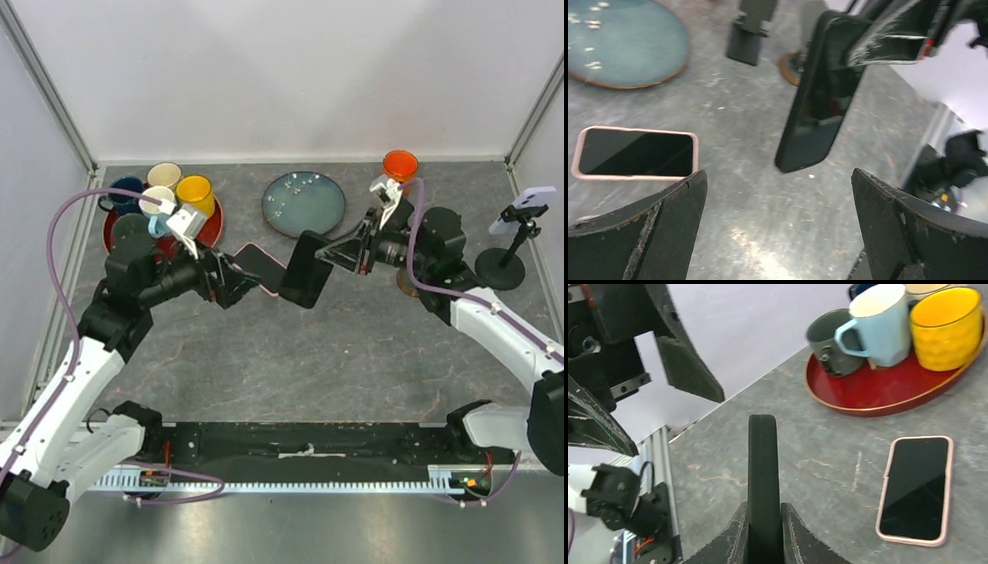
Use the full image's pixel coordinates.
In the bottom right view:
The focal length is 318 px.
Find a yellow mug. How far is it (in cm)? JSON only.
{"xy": [948, 323], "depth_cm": 41.4}
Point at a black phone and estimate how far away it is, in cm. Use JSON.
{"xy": [764, 481], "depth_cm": 12.0}
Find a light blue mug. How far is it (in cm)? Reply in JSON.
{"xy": [878, 319], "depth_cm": 46.3}
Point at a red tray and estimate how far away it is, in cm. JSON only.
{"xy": [878, 405], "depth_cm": 50.4}
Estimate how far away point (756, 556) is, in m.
0.110
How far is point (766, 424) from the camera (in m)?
0.133
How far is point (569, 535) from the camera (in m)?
0.709
